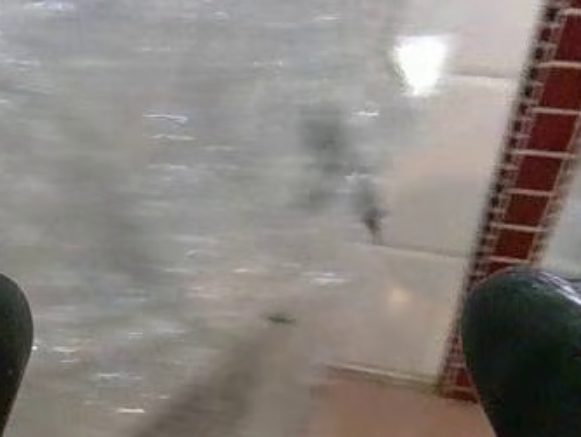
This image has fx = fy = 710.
Operator: Can you tell how far the point at (574,108) is from the camera, in cm?
Robot: Estimated at 72.5 cm.
Operator: Estimate the true distance between the point at (545,2) and the point at (569,429). [cm]
Robot: Around 65.9 cm, point to point.
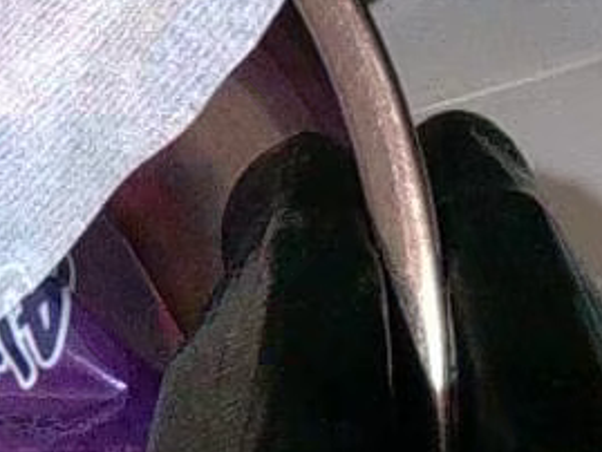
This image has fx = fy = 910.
Operator: Can you tell how far the point at (435,133) is from the camera, in cm?
Robot: Estimated at 9.4 cm.
Operator: Estimate the true distance between the point at (39,298) and the point at (580,25). [cm]
Robot: Around 27.7 cm, point to point.
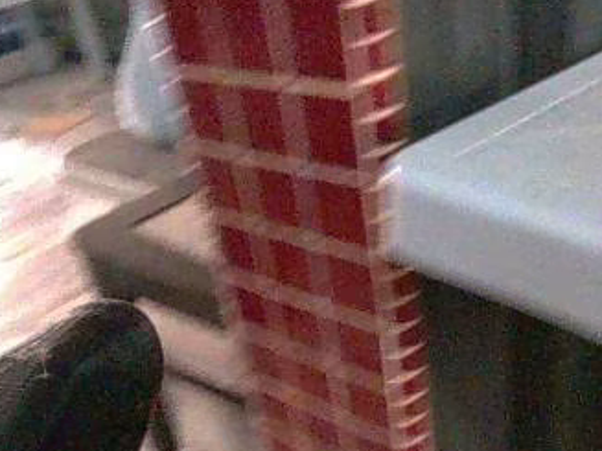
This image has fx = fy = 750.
Operator: Can you tell how far the point at (315,83) is from the camera, in cm?
Robot: Estimated at 39.0 cm.
Operator: Estimate the true distance between the point at (507,214) and the point at (566,175). [cm]
Robot: Around 3.9 cm, point to point.
